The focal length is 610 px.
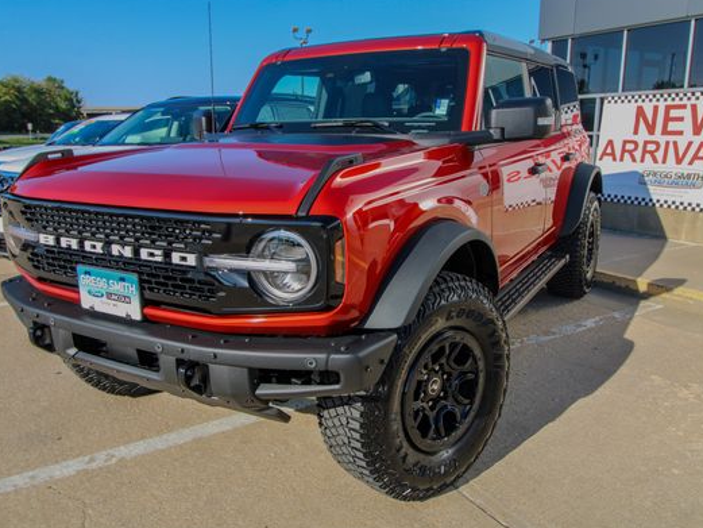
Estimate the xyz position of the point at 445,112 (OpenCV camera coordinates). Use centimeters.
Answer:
(49, -79, 318)

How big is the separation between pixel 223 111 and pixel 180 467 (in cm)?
480

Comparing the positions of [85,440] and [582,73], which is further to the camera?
[582,73]

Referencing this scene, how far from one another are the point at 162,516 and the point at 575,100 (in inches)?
177

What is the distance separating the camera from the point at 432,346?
95.0 inches

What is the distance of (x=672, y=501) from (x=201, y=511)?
1927 millimetres

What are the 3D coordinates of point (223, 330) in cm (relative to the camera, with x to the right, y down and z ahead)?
(-46, 24, 221)

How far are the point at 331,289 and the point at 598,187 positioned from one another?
4.04m

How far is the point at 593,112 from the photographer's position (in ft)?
35.7

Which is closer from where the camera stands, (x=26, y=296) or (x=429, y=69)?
(x=26, y=296)

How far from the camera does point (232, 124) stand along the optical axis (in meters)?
3.80

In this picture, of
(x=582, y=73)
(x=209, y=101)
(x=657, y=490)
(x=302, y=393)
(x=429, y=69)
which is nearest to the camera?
(x=302, y=393)

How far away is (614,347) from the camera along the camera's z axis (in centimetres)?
425

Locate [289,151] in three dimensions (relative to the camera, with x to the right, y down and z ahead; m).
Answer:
(-0.28, -0.50, 2.71)

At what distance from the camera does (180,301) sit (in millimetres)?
2259

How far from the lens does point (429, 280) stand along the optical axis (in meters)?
2.25

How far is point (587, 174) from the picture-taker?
4.83 m

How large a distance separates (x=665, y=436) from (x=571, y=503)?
0.86m

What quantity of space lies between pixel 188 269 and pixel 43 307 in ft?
2.62

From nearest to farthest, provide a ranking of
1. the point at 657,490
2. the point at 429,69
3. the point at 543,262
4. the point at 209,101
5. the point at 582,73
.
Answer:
the point at 657,490, the point at 429,69, the point at 543,262, the point at 209,101, the point at 582,73

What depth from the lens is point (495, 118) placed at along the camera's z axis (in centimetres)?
294

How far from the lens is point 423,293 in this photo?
87.3 inches

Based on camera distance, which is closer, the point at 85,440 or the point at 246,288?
the point at 246,288
